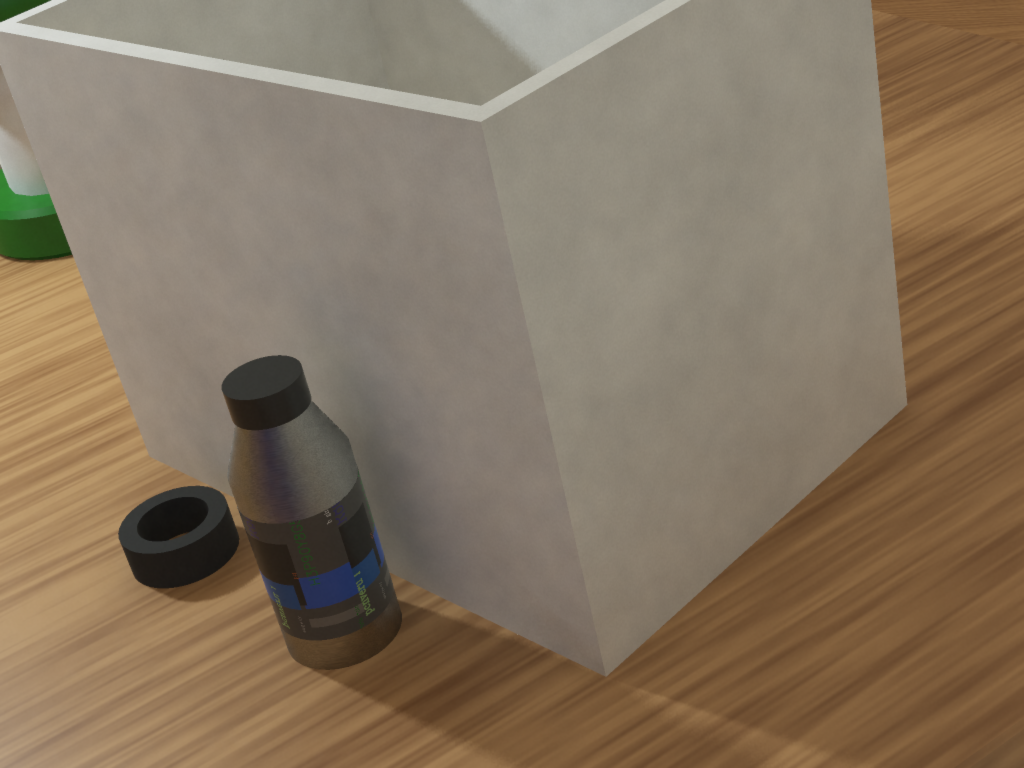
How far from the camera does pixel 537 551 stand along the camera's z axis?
1.914 ft

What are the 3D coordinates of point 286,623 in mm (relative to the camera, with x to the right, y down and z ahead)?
(-87, 92, 624)

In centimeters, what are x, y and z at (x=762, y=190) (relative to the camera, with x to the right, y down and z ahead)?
(9.1, -7.0, 59.0)

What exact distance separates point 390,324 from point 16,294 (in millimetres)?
492

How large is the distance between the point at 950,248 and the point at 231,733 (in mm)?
429

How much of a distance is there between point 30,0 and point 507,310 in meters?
0.56

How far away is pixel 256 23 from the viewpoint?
2.517ft

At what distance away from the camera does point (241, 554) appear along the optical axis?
2.321 feet

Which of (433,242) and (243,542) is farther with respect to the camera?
(243,542)

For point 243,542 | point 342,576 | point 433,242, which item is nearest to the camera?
point 433,242

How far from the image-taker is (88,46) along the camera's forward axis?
0.63 m

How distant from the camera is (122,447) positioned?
0.81 meters

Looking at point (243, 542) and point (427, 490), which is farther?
point (243, 542)

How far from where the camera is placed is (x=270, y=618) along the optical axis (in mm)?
664

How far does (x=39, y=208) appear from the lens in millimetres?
1010

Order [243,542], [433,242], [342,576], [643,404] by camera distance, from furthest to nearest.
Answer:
[243,542], [342,576], [643,404], [433,242]

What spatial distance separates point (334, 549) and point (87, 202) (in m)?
0.21

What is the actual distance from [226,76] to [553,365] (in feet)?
0.51

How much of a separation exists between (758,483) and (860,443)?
0.231ft

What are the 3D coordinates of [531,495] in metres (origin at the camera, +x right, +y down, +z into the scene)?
(0.007, 0.039, 0.567)

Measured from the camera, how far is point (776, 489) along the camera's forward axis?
2.116 ft

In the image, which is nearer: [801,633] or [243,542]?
[801,633]

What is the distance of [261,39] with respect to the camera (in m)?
0.77
